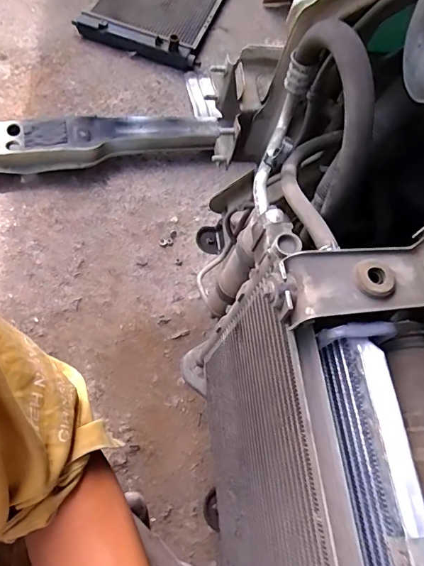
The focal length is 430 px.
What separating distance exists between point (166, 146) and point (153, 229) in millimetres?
240

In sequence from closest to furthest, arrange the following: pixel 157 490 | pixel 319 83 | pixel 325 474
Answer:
pixel 325 474
pixel 319 83
pixel 157 490

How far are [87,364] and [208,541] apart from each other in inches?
15.65

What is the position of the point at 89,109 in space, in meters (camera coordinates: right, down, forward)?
(-0.361, -0.506, 1.205)

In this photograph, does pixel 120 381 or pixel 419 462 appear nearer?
pixel 419 462

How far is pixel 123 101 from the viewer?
1.215 m

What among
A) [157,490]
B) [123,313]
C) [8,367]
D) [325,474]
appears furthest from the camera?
[123,313]

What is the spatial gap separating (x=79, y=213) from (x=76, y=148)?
16.2cm

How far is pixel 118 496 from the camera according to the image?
30.0 cm

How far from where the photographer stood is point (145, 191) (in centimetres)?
108.0

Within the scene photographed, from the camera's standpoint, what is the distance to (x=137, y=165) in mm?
1112

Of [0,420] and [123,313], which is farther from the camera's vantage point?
[123,313]

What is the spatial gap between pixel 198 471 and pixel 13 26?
1435 mm

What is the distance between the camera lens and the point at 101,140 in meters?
1.039

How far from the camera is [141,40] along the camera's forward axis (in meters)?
1.280

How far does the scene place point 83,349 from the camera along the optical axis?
872 millimetres

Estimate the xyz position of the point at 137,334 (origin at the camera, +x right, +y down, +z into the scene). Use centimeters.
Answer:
(-16.5, 11.2, 91.2)

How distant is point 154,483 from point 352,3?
30.62 inches

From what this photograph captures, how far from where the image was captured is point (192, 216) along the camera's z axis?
1.079m

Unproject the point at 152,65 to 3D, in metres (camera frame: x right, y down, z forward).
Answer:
(-0.191, -0.666, 1.294)

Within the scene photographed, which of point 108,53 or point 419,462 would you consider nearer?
point 419,462

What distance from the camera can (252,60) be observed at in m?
0.498
